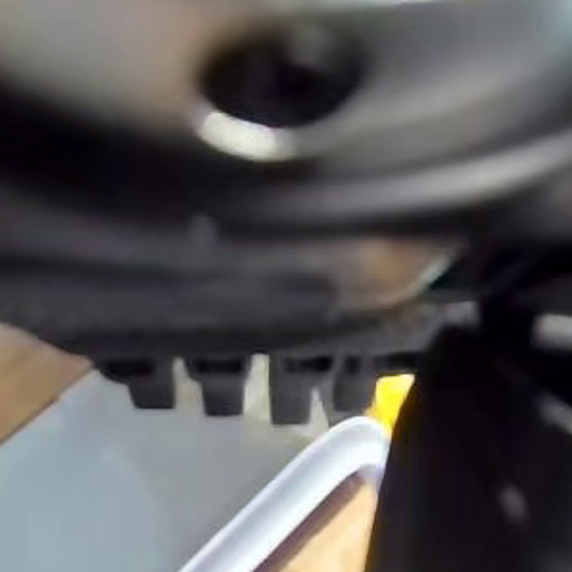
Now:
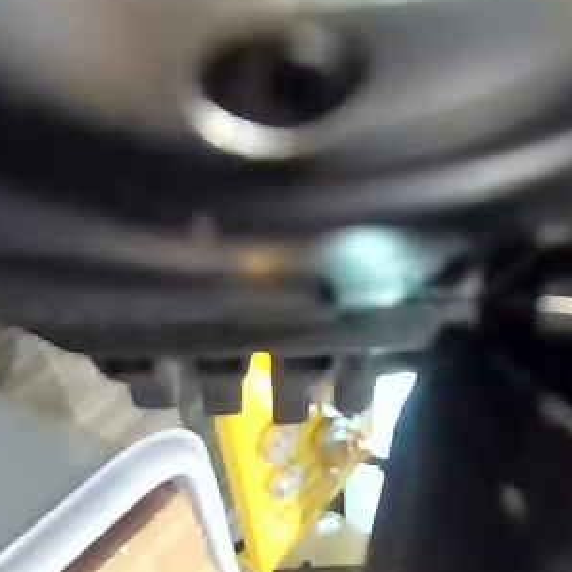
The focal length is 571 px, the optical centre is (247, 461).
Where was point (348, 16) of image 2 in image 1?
moved
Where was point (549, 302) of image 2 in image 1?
moved
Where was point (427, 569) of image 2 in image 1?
on the gripper
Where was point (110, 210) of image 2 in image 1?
on the gripper
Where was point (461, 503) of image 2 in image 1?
on the gripper
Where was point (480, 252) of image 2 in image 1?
on the gripper
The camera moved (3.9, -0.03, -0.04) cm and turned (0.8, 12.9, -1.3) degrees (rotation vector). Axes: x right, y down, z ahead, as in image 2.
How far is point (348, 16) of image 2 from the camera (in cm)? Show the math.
In image 1: it moved, so can't triangulate
Depth by eye ≈ 3.8 cm
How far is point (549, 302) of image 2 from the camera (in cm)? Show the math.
In image 1: it moved, so can't triangulate
Depth by eye ≈ 5.1 cm
